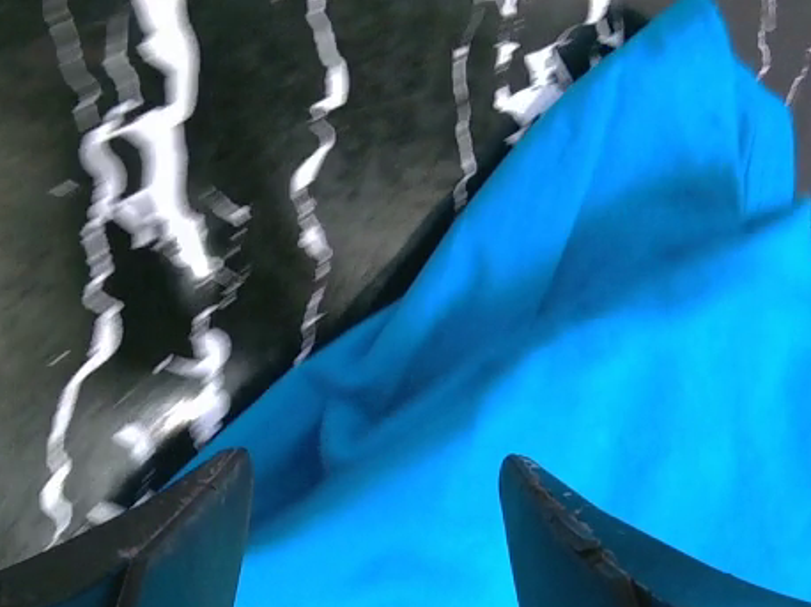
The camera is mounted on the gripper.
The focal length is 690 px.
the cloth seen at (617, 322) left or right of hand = Right
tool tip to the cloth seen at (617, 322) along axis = 5.2 cm
